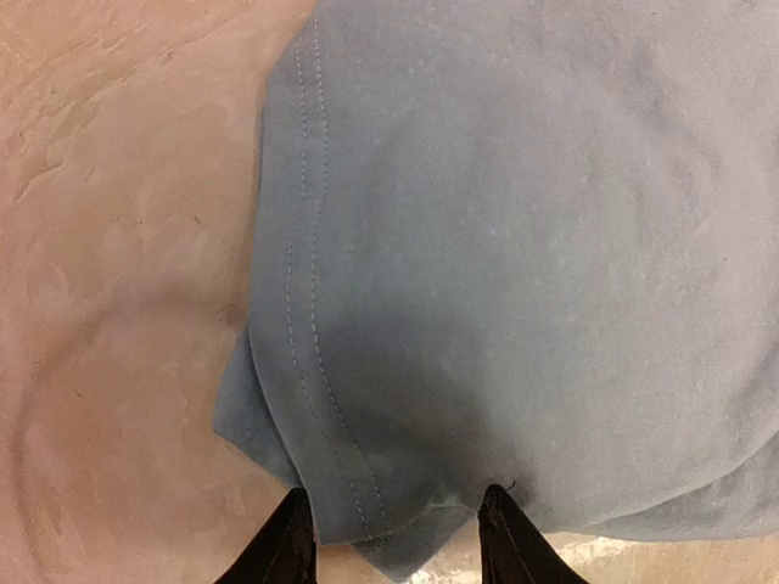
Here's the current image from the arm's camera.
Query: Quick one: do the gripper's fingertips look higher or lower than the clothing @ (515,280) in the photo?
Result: Lower.
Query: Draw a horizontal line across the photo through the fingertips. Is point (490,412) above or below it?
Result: Above.
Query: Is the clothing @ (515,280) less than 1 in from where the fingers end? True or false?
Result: False.
